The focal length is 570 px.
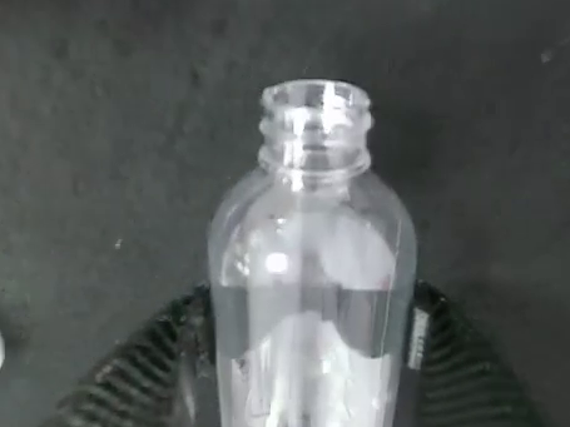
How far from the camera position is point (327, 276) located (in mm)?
107

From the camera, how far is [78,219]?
0.142 meters

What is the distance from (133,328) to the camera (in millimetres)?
158

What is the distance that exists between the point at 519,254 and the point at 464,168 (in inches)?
1.03

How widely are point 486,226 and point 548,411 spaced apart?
0.201 feet

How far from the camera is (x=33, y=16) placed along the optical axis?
0.393ft

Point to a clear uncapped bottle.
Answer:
(310, 241)

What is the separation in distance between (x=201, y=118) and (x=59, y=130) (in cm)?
3.4

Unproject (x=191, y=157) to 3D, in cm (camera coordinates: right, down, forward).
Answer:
(-2.2, -1.3, 13.1)

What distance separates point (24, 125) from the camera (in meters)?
0.132

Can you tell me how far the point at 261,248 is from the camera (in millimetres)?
108

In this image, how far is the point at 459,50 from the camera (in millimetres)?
113

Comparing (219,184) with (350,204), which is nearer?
(350,204)

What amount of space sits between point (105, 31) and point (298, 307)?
2.73 inches

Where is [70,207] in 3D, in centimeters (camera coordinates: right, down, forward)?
(-5.3, -0.2, 14.1)

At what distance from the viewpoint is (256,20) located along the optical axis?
0.377ft
